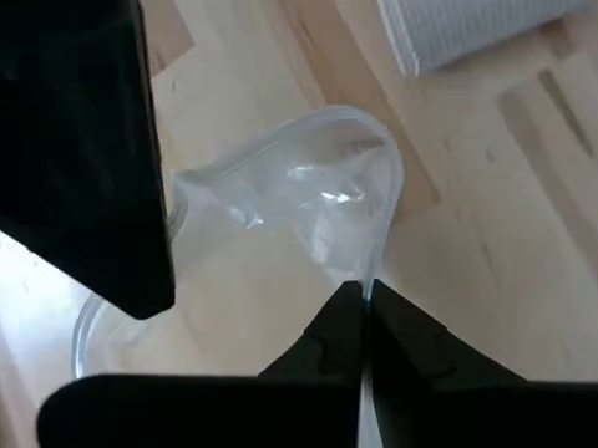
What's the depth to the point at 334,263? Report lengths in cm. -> 22.7 centimeters.
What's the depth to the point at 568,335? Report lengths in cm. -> 18.4 centimeters.
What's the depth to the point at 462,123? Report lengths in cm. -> 19.9 centimeters.
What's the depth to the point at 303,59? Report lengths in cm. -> 23.1 centimeters.
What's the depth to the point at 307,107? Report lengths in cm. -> 23.1 centimeters.
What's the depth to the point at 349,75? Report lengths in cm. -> 22.1 centimeters.
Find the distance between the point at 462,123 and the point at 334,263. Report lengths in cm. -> 10.0 centimeters.
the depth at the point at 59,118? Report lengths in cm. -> 7.2 centimeters.
